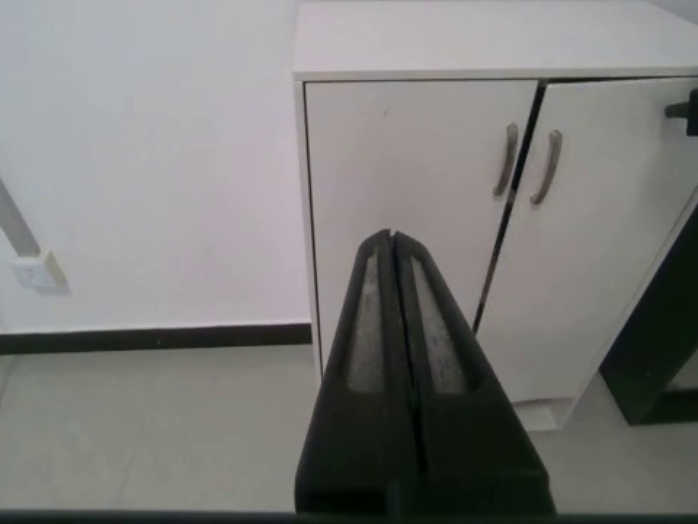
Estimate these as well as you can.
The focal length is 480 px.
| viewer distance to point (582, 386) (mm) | 841 |
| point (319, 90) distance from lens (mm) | 448 |
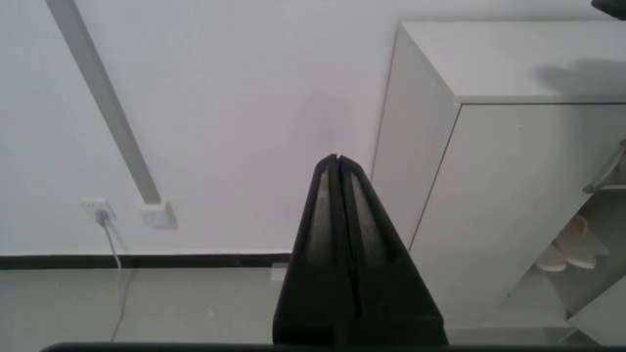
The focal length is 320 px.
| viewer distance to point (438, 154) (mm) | 369 |
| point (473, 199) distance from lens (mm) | 417 |
